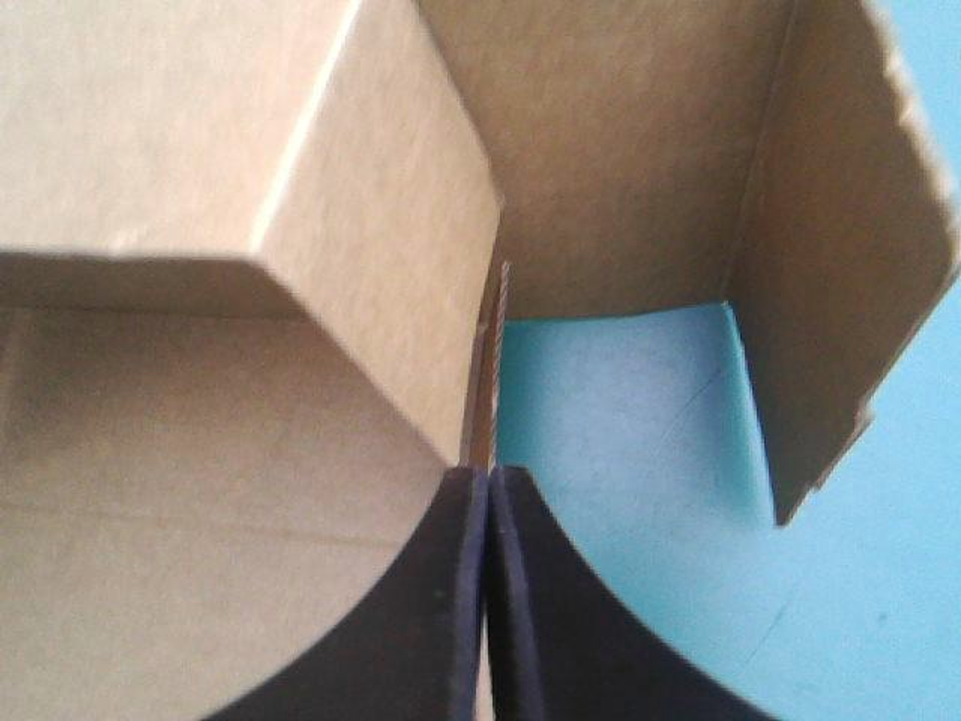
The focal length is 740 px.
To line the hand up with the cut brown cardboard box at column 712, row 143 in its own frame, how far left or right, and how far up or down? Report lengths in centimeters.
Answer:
Right 7.3 cm, then up 4.4 cm.
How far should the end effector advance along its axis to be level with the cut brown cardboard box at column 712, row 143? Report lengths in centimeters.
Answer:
Roughly 14.0 cm.
